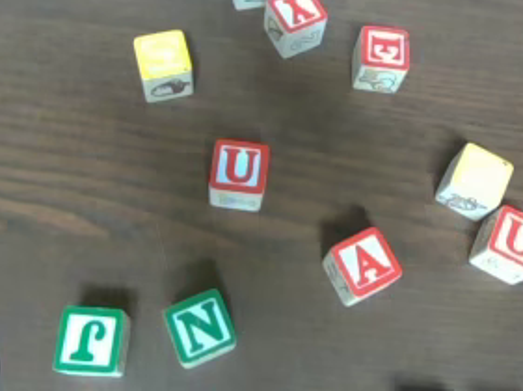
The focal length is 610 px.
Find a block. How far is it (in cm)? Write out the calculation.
Position in the image: (360, 261)
Edges: (330, 282), (391, 251)
Span in pixels = √((391 − 330)² + (282 − 251)²) = 68 px
True span ≈ 3.7 cm
Depth = focal length × true span / span in pixels = 610 × 3.7 / 68 = 33.2 cm
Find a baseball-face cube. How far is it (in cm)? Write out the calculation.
Position in the image: (295, 19)
Edges: (266, 31), (324, 10)
Span in pixels = √((324 − 266)² + (31 − 10)²) = 62 px
True span ≈ 4.0 cm
Depth = focal length × true span / span in pixels = 610 × 4.0 / 62 = 39.4 cm
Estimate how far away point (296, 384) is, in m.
0.32
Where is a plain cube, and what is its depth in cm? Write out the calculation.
Position in the image: (471, 188)
Edges: (459, 213), (489, 153)
Span in pixels = √((489 − 459)² + (213 − 153)²) = 67 px
True span ≈ 4.0 cm
Depth = focal length × true span / span in pixels = 610 × 4.0 / 67 = 36.4 cm
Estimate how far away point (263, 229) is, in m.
0.35
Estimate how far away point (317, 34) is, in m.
0.40
